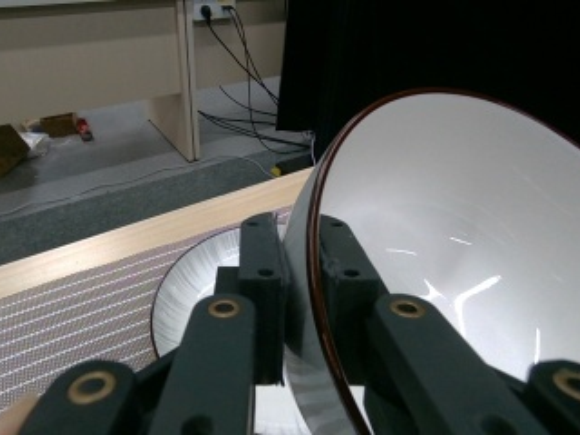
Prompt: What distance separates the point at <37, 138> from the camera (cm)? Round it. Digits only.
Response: 174

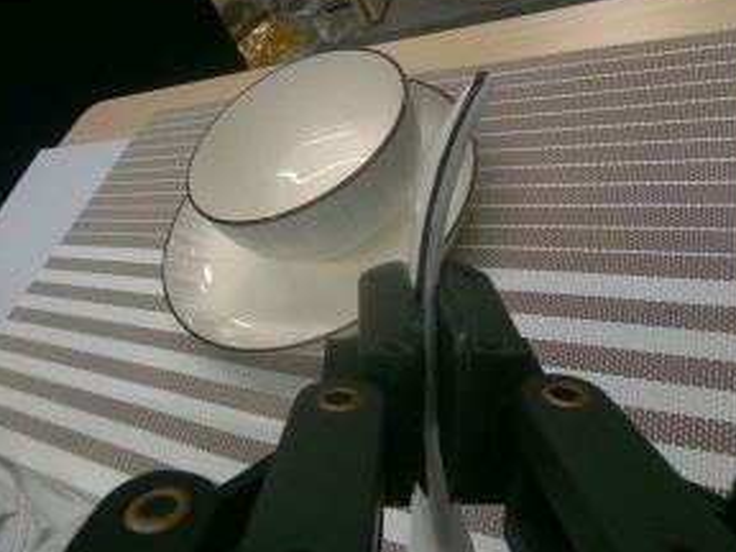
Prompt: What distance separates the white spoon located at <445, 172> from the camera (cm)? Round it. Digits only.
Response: 11

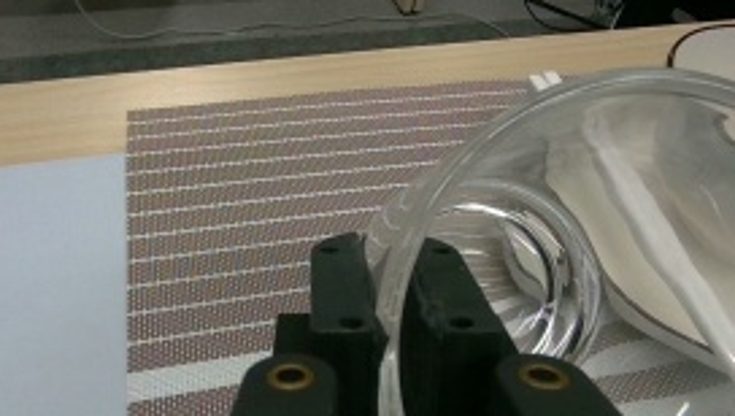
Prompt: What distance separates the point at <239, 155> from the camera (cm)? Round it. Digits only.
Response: 28

